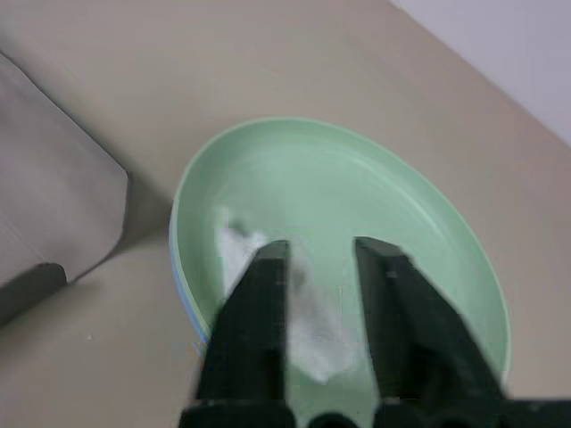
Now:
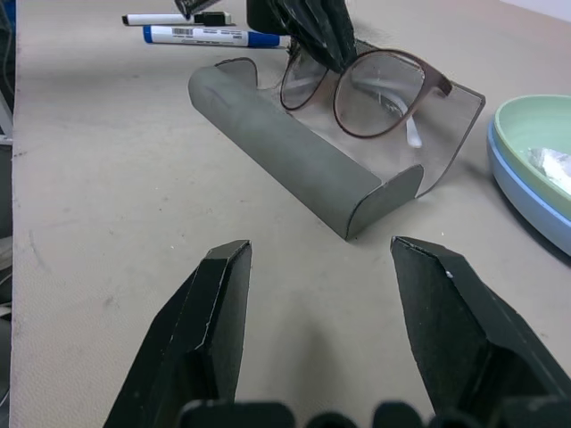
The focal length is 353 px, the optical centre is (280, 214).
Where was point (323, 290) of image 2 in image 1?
out of view
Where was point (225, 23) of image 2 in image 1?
out of view
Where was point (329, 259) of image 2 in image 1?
out of view
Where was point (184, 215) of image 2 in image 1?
out of view
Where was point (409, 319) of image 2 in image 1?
on the gripper
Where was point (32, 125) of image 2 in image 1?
out of view
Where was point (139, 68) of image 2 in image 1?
out of view
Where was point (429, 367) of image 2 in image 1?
on the gripper
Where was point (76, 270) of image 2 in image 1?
out of view
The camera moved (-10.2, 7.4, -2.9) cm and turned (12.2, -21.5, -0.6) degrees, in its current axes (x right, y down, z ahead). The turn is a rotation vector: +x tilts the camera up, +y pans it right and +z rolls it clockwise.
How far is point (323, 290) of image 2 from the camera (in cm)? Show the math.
In image 1: out of view, so can't triangulate
Depth ≈ 14.4 cm
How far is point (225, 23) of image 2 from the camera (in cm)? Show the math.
In image 1: out of view, so can't triangulate
Depth ≈ 37.2 cm
